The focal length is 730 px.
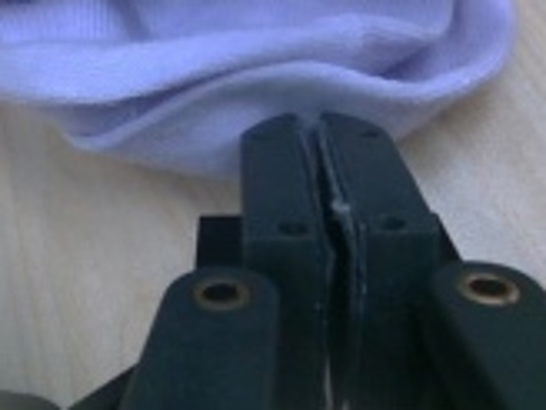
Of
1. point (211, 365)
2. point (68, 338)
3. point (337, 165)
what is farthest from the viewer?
point (68, 338)

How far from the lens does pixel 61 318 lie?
4.35 inches

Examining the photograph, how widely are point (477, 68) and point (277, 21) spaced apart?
0.031m

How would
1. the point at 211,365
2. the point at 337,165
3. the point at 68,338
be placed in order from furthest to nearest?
the point at 68,338
the point at 337,165
the point at 211,365

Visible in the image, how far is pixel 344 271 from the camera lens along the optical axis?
75 mm

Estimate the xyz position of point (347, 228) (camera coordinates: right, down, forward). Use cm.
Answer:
(0.7, 0.2, 7.4)

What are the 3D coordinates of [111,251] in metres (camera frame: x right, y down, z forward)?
(-0.025, 0.007, 0.114)

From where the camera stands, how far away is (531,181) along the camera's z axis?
0.382ft

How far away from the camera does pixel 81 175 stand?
0.389ft

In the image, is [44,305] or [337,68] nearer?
[337,68]

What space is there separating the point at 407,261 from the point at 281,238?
1.2 cm

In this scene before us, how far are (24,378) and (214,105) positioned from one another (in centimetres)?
5.1

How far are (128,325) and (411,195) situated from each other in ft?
0.173

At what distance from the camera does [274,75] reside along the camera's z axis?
88 millimetres

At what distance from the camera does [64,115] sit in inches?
3.65

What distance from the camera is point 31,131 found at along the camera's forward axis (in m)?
0.121

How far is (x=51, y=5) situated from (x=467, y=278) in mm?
68

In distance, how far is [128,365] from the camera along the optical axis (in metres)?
0.108

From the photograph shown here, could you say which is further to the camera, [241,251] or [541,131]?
[541,131]

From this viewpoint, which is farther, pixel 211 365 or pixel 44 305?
pixel 44 305

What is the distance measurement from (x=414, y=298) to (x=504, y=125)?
59mm

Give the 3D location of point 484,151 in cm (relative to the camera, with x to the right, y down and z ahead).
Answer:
(3.4, -0.9, 11.9)

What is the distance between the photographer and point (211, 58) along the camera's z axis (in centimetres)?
8.6
